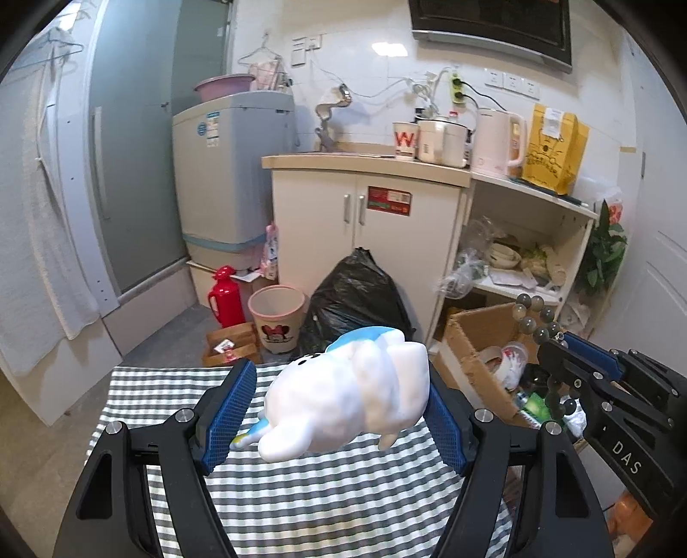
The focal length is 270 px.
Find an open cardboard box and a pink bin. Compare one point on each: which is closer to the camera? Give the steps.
Open cardboard box: at (472, 368), depth ≈ 30.1 cm
Pink bin: at (279, 317), depth ≈ 100.5 cm
Compare the depths: 30.1 < 100.5
Closer to the camera: open cardboard box
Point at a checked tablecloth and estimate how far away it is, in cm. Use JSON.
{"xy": [326, 506], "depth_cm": 23.1}
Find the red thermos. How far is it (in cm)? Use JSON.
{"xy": [223, 300], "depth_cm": 104.0}
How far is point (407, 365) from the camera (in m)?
0.09
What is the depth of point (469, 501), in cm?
4.1
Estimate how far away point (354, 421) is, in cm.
8.1
